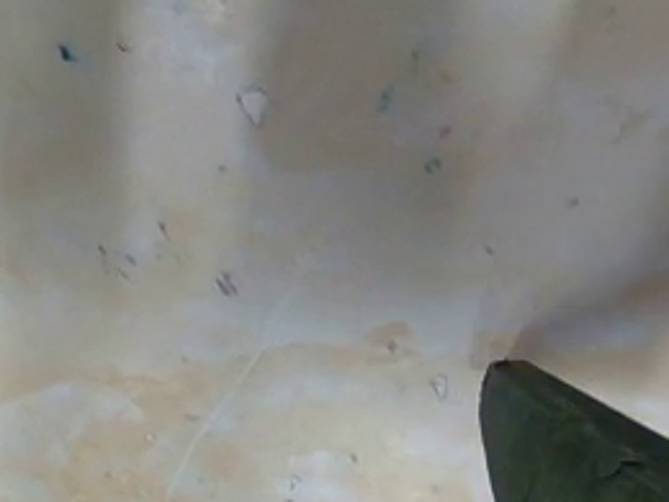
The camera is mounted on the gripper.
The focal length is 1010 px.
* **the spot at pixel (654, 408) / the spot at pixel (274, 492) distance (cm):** 6.7
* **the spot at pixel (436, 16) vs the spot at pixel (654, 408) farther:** spot at pixel (654, 408)
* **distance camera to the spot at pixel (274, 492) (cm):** 18.4
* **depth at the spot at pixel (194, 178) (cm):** 14.4
